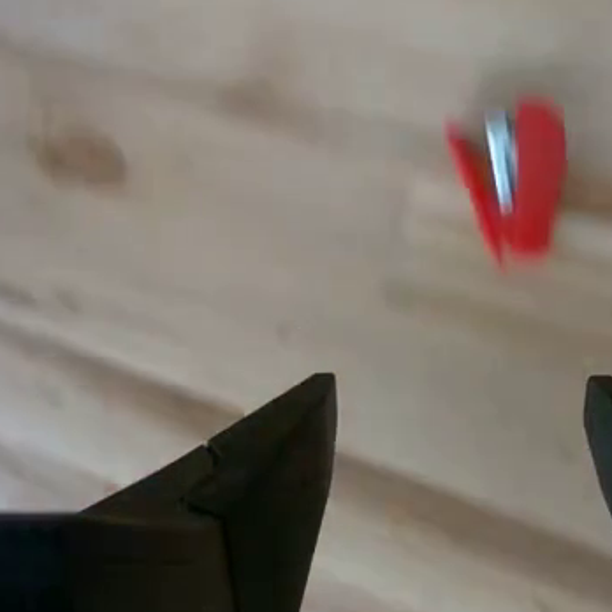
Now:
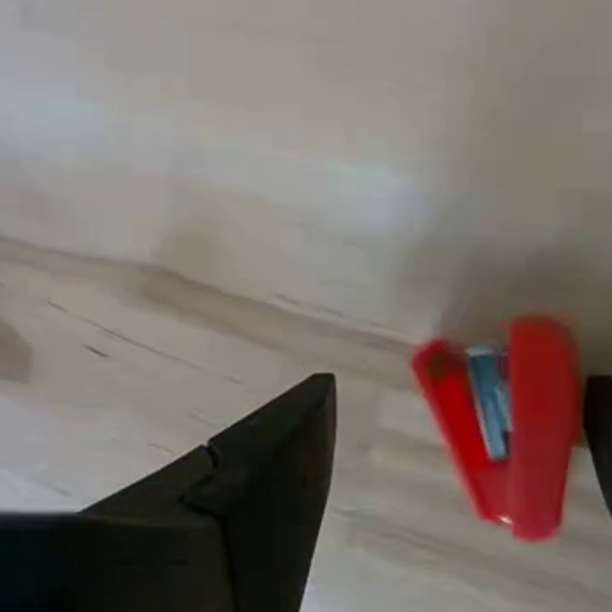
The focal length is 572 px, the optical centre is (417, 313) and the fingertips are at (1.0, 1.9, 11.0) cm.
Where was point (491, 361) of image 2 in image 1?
[506, 123]
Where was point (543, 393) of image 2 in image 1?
[538, 166]
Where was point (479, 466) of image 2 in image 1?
[493, 209]
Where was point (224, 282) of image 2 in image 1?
[293, 92]
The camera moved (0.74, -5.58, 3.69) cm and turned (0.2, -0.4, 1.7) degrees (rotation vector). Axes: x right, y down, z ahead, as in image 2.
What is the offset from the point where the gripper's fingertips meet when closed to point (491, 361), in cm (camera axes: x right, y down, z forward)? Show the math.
Match in image 1: (506, 123)
Lens distortion: small
With the camera's turn undone = (506, 123) rotated by (-0.2, 0.4, -1.7) degrees = (504, 122)
Parallax in y = 122 - 361 = -239 px
Pixels from centre = 122 - 313 = -191 px
Depth = (focal length * move down - pixels from centre * move ahead) / parallax = (572 * (-5.58) - (-191) * 3.69) / (-239) = (-3191.76 - (-704.79)) / (-239) = -2486.97 / (-239) = 10.4 cm
Right of the camera = (x - centre x) * depth / focal length = (491 - 417) * 10.4 / 572 = 1.3 cm
Down from the camera = (y - centre y) * depth / focal length = (361 - 313) * 10.4 / 572 = 0.9 cm
From the fingertips = (right, down, depth) - fingertips = (1.3, 0.9, 10.4) - (1.0, 1.9, 11.0) = (0.3, -1.0, -0.6) cm
Between the fingers? maybe
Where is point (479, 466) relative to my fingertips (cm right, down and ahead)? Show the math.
Match in image 1: (493, 209)
Lens distortion: small
With the camera's turn undone = (493, 209) rotated by (-0.2, 0.4, -1.7) degrees = (494, 209)
Parallax in y = 209 - 466 = -257 px
Pixels from centre = 209 - 313 = -104 px
Depth = (focal length * move down - pixels from centre * move ahead) / parallax = (572 * (-5.58) - (-104) * 3.69) / (-257) = (-3191.76 - (-383.76)) / (-257) = -2808 / (-257) = 10.9 cm
Right of the camera = (x - centre x) * depth / focal length = (479 - 417) * 10.9 / 572 = 1.2 cm
Down from the camera = (y - centre y) * depth / focal length = (466 - 313) * 10.9 / 572 = 2.9 cm
From the fingertips = (right, down, depth) - fingertips = (1.2, 2.9, 10.9) - (1.0, 1.9, 11.0) = (0.2, 1.0, -0.1) cm
Between the fingers? yes
